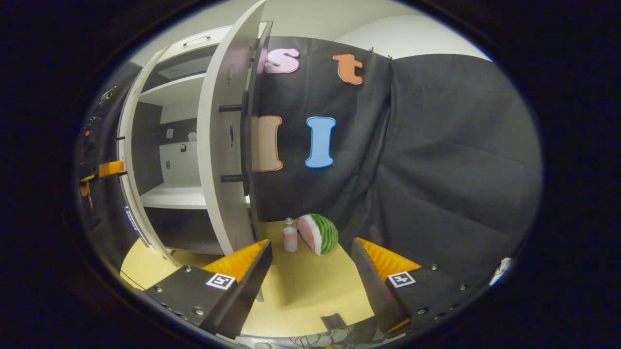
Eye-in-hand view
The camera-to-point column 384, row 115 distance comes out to 68.2 cm.
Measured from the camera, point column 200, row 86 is 27.8 cm away.
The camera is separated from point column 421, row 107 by 49.8 cm.
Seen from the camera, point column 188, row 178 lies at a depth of 46.9 cm.
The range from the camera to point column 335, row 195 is 80.9 cm.
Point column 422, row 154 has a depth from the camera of 53.5 cm.
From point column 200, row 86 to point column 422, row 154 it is 86.5 cm.
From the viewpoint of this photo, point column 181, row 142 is 42.0 cm away.
